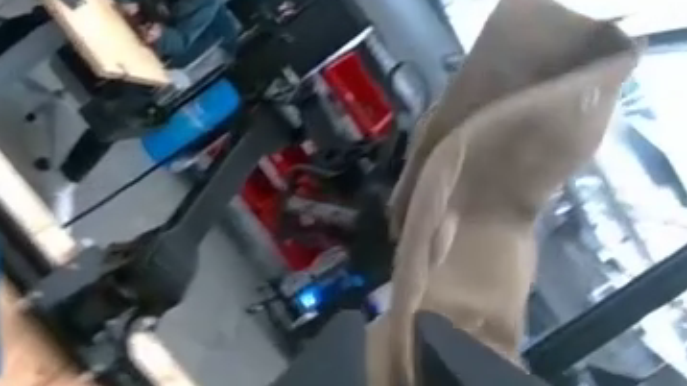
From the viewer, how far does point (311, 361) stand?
8.1 centimetres

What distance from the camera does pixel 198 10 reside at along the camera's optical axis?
8.974ft

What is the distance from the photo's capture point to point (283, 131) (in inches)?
31.59

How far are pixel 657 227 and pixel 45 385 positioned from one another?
4221mm

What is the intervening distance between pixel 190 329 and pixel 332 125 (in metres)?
2.762

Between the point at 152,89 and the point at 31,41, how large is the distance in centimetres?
45.1

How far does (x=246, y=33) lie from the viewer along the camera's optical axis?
4.925 m

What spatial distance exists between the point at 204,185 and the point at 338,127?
180 mm

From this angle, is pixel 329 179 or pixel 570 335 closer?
pixel 329 179

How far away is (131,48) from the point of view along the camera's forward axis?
233.2 cm

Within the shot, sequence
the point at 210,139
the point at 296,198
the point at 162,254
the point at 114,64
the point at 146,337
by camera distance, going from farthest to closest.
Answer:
the point at 210,139 → the point at 114,64 → the point at 146,337 → the point at 162,254 → the point at 296,198

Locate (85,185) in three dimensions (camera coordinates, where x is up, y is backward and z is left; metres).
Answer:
(0.038, -3.264, 1.365)

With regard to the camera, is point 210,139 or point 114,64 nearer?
point 114,64

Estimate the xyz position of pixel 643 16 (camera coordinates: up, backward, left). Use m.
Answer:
(0.683, -2.466, -1.165)

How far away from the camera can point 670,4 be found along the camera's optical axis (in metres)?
2.270

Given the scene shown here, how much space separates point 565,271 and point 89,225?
11.255ft

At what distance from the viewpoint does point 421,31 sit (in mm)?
5132

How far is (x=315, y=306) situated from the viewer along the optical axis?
451.7 cm

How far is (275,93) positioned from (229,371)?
2.778 metres

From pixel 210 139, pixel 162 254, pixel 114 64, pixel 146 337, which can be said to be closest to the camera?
pixel 162 254

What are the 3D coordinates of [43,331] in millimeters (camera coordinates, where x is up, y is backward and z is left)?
(-157, -688, 341)

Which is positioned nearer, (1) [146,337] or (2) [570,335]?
(2) [570,335]

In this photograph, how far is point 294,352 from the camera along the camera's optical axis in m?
4.394
